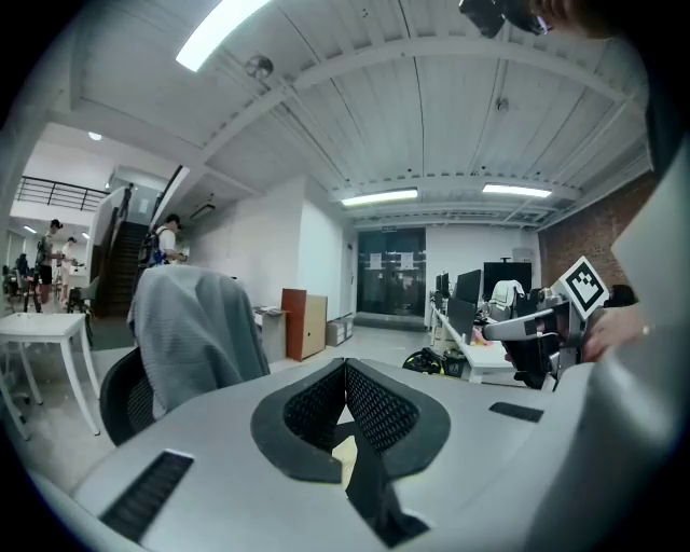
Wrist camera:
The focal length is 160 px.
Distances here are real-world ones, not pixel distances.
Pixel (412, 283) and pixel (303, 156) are 3.68 meters apart.
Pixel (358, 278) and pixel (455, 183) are 3.29 meters apart.
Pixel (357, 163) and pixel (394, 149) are 0.59 meters apart.
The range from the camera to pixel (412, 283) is 4.08 meters.
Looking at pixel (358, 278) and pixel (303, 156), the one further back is pixel (358, 278).
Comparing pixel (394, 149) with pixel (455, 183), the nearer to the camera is pixel (394, 149).
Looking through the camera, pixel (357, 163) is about 2.16 meters away.
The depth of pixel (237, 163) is 1.97 meters.
